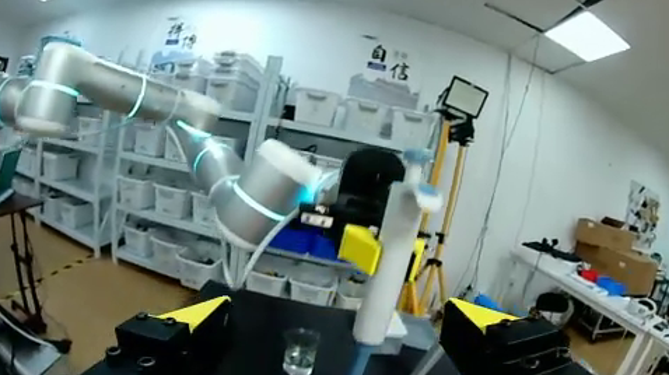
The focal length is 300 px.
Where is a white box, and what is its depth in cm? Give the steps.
Position in the image: (317, 105)
Edge pixels: (296, 104), (335, 110)
Size in pixels = sqrt((335 - 296)^2 + (110 - 104)^2) = 39 px
Actual size: about 25.5 cm
Distance from the camera = focal length * actual size / size in pixels = 300 * 25.5 / 39 = 196.2 cm
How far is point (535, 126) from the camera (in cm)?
243.9
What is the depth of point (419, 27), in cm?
230.5
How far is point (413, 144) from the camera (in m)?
1.890
